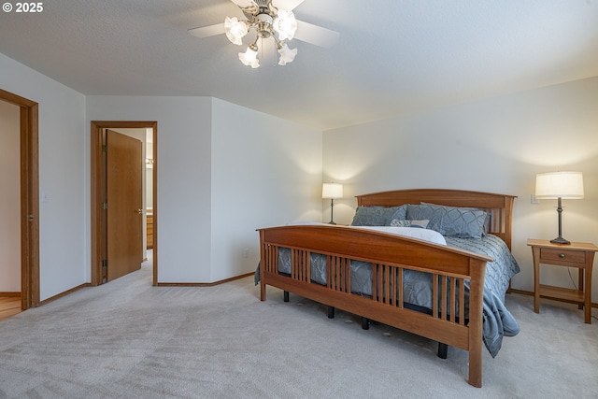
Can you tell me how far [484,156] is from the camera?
10.9ft

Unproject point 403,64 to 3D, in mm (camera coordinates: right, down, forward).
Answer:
(941, -1224, 2451)

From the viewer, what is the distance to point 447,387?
1.54 m

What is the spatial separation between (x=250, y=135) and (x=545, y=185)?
336 cm

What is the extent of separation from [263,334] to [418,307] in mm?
1184

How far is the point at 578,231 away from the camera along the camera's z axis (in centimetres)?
279

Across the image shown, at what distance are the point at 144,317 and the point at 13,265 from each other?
6.21ft

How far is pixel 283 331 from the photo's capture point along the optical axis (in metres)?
2.20

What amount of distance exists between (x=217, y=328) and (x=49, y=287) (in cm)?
202

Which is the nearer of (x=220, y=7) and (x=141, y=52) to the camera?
(x=220, y=7)

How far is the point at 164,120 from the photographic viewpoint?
3.33m

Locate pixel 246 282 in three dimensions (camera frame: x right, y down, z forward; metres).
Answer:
(-0.68, 1.08, 3.51)

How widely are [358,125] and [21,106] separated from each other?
13.5 ft

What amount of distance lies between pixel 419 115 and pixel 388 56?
1791 millimetres

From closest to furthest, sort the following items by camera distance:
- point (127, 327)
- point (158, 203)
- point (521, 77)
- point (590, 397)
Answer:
1. point (590, 397)
2. point (127, 327)
3. point (521, 77)
4. point (158, 203)

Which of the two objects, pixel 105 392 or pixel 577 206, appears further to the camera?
pixel 577 206

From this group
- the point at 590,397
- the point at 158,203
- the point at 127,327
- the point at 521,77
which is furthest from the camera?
the point at 158,203

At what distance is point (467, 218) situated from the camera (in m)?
2.92

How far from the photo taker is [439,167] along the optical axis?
12.0 ft

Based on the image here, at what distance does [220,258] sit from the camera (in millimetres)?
3480

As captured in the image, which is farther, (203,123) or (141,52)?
(203,123)

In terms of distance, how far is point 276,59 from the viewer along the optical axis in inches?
91.0

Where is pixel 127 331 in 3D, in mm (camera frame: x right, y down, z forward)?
(-1381, 1061, 2186)
